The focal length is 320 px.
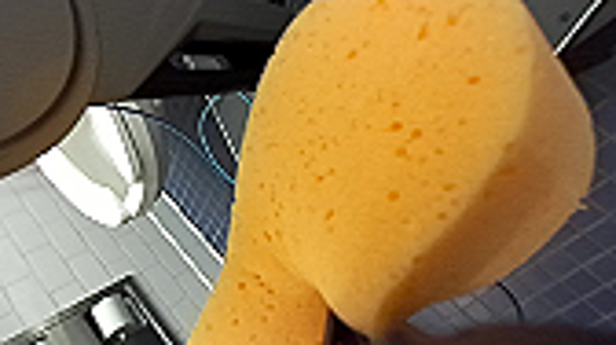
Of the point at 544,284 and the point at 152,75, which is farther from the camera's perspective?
the point at 544,284

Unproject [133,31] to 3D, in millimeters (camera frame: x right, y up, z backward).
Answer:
(-88, 77, -170)

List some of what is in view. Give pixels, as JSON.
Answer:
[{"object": "orange sponge", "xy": [405, 166]}]

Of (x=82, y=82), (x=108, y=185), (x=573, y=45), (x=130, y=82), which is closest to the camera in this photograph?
(x=82, y=82)

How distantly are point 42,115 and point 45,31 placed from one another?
33 mm

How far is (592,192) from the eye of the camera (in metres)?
0.578

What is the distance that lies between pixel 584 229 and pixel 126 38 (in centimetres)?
79.4

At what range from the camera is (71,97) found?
134 millimetres

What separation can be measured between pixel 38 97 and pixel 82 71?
20 mm

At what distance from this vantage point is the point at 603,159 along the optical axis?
0.551 meters

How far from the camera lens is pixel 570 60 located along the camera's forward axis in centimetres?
35.3

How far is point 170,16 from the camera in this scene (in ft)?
0.613

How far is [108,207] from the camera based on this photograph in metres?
0.762

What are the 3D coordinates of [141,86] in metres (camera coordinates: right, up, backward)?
(-0.103, 0.058, -0.208)

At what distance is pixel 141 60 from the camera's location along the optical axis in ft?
0.607

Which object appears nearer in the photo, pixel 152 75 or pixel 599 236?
pixel 152 75

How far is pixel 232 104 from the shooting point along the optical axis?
1.967ft

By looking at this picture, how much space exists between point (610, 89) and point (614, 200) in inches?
7.86
